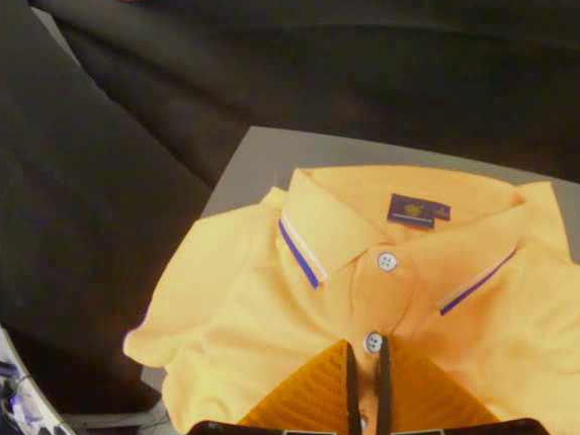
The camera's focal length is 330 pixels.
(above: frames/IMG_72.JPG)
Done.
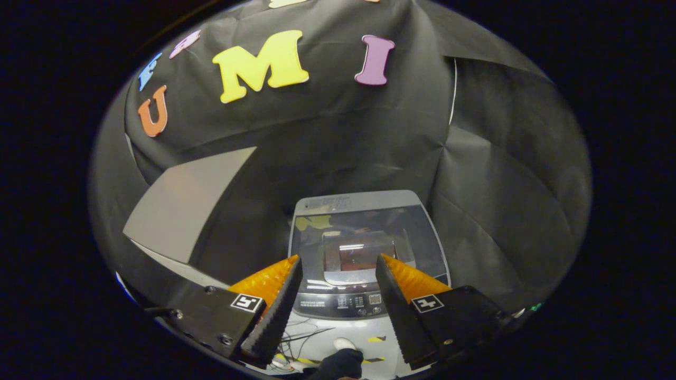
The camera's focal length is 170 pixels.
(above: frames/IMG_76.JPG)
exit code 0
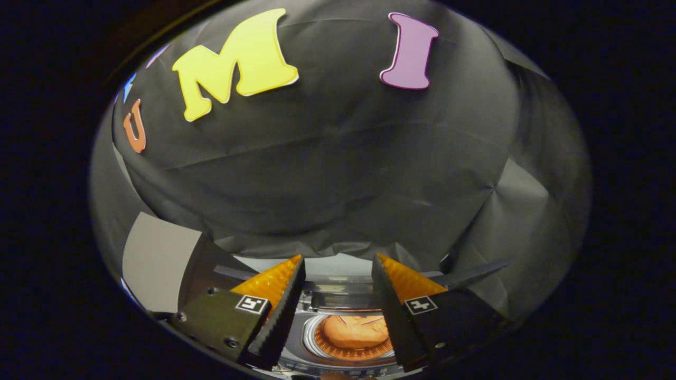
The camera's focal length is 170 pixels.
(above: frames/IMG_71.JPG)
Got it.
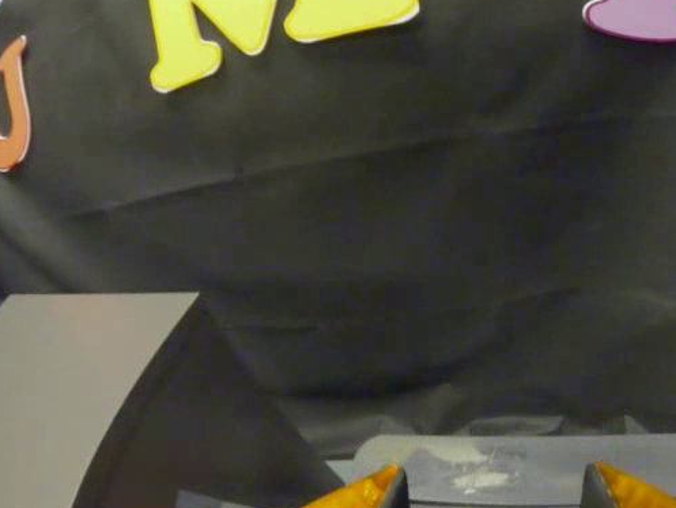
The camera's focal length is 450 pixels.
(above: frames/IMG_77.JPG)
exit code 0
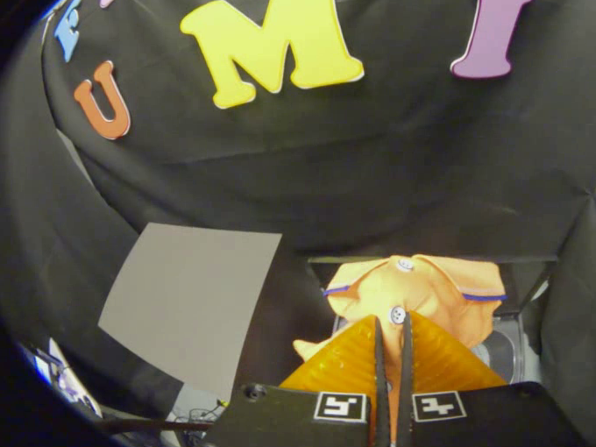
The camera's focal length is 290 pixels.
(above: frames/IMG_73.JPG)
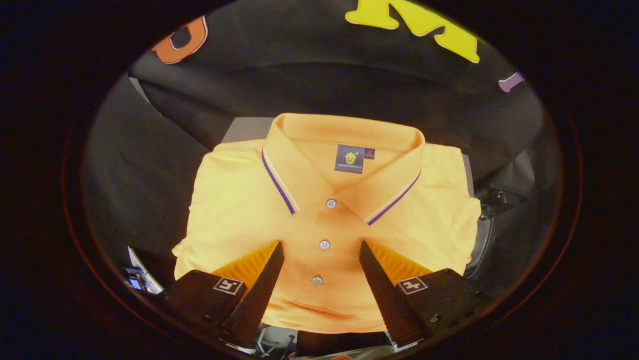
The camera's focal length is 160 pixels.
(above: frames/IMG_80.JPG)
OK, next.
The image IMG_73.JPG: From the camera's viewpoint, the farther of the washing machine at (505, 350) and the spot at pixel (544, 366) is the spot at pixel (544, 366).
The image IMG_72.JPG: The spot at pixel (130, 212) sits 925 millimetres from the camera.
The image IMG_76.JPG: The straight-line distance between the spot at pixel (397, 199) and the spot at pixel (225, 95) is 753 millimetres.
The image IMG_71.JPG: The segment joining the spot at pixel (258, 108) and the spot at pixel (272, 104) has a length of 36 millimetres.
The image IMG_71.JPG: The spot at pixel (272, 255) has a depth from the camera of 963 millimetres.
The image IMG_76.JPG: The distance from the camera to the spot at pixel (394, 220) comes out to 449 millimetres.
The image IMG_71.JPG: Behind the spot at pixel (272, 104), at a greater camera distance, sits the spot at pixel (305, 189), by 267 millimetres.
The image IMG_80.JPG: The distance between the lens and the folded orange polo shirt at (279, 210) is 190 millimetres.
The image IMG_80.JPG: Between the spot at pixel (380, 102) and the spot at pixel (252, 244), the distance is 660 millimetres.
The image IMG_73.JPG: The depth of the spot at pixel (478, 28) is 338 millimetres.
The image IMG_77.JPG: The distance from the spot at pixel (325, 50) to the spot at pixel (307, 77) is 43 millimetres.
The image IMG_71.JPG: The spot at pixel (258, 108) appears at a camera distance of 323 millimetres.
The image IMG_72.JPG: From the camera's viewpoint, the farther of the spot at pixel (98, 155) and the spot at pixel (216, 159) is the spot at pixel (216, 159).
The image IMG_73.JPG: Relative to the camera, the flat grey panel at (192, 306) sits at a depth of 412 millimetres.
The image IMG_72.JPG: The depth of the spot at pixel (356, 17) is 465 millimetres.
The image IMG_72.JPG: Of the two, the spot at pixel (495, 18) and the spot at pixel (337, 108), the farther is the spot at pixel (337, 108).
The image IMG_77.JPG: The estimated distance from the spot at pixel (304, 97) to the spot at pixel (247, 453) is 430 millimetres.
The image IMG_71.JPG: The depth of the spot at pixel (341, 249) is 1004 millimetres.
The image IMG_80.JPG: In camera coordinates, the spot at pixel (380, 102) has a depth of 537 millimetres.
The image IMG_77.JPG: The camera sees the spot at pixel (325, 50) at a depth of 462 millimetres.
